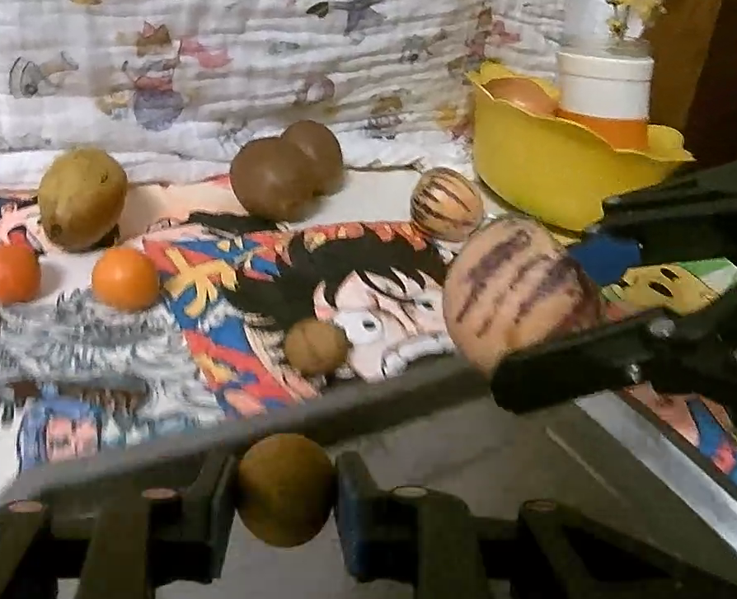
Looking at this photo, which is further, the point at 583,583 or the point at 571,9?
the point at 571,9

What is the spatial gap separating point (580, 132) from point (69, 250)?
360 millimetres

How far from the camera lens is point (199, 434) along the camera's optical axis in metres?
0.229

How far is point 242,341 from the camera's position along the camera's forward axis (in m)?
0.304

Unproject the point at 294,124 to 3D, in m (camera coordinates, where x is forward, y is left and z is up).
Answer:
(0.458, 0.055, 0.136)

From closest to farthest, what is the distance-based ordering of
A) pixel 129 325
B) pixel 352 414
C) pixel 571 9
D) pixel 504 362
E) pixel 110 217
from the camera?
pixel 504 362, pixel 352 414, pixel 129 325, pixel 110 217, pixel 571 9

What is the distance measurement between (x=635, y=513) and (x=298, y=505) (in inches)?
7.61

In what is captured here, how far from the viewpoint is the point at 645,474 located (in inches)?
11.02

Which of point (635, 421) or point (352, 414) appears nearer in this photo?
point (352, 414)

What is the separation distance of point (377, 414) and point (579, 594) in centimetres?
20.2

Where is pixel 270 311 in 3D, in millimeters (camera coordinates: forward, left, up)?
(331, 53, -7)

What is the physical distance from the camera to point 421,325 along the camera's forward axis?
34.7 centimetres

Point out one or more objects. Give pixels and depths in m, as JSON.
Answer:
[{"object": "striped fruit", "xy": [448, 203], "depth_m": 0.425}, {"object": "small brown nut-like fruit", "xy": [316, 346], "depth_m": 0.285}, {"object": "yellow plastic bowl", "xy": [551, 165], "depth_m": 0.461}, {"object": "small round brown fruit", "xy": [284, 490], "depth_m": 0.140}, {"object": "yellow-green pear-like fruit", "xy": [82, 198], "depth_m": 0.316}]

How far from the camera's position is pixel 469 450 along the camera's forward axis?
0.274 meters

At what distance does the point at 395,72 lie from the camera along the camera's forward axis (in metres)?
0.503

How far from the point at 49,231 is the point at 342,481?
25.8 centimetres

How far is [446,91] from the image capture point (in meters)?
0.553

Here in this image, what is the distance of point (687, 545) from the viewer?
242mm
